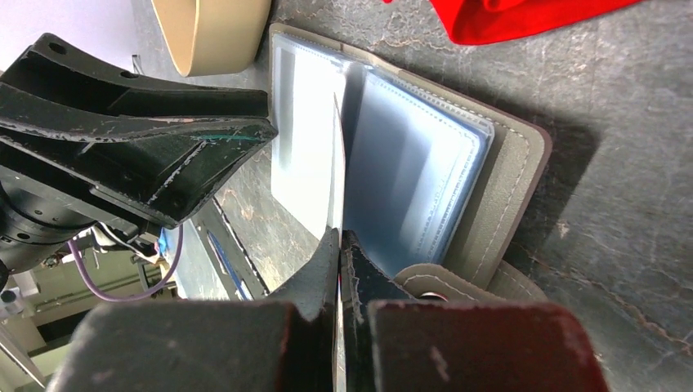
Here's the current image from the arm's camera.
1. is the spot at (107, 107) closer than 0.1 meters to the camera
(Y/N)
N.
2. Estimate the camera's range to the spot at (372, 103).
Approximately 0.13 meters.
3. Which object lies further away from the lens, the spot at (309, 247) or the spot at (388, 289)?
The spot at (309, 247).
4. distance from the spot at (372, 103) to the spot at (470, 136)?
Approximately 0.05 meters.
